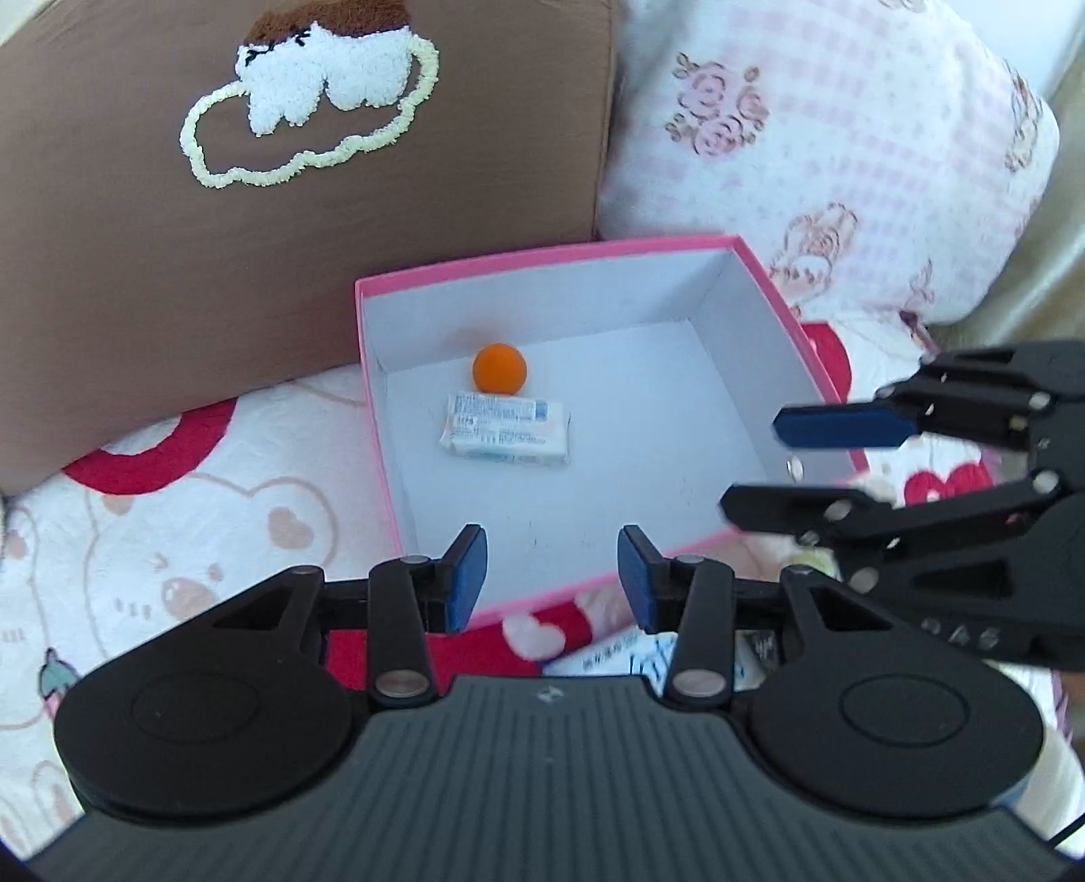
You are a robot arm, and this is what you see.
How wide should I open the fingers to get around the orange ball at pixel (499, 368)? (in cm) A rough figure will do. Looks like 4 cm.
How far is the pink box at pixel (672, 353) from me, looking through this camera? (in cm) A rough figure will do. That's 43 cm.
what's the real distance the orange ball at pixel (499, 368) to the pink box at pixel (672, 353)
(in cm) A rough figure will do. Close to 16 cm.
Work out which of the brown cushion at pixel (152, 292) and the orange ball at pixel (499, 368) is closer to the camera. I'd say the brown cushion.
